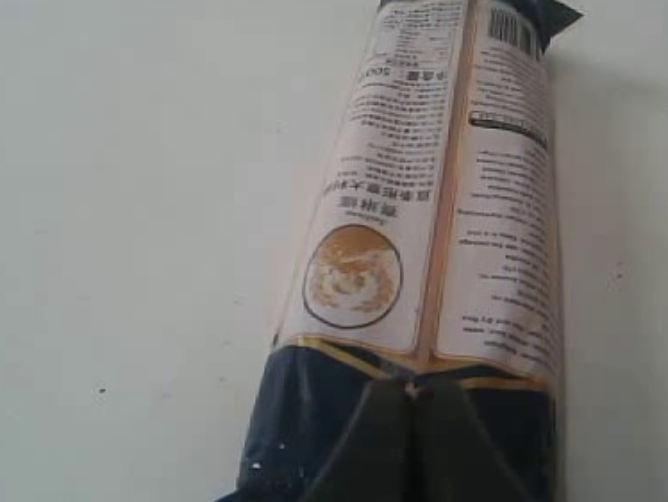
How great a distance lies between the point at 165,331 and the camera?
28.4cm

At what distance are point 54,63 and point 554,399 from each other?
0.805ft

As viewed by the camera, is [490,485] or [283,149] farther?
[283,149]

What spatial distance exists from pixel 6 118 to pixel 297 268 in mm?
138

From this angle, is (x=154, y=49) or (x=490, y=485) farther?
(x=154, y=49)

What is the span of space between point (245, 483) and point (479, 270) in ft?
0.316

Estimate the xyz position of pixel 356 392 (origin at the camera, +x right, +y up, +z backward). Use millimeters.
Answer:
(6, -38, -243)

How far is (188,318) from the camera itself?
28.8 centimetres

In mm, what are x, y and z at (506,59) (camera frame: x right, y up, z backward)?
(70, 78, -351)

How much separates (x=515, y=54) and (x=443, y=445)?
0.287 meters

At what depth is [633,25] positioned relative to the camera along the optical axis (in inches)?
17.68

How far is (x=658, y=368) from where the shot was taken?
293 mm

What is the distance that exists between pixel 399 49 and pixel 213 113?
0.080 metres

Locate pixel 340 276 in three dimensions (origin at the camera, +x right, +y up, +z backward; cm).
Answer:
(0.2, -0.8, -27.2)

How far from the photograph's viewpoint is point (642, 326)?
0.305 meters

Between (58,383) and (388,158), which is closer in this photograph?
(58,383)

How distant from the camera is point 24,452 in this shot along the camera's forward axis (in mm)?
253

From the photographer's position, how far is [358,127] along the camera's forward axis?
325 mm

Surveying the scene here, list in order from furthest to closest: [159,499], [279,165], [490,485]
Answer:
1. [279,165]
2. [159,499]
3. [490,485]

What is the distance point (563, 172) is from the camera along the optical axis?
0.360 m

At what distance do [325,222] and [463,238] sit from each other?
0.151ft

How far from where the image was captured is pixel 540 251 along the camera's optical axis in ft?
0.946

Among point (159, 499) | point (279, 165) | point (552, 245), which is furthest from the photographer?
point (279, 165)
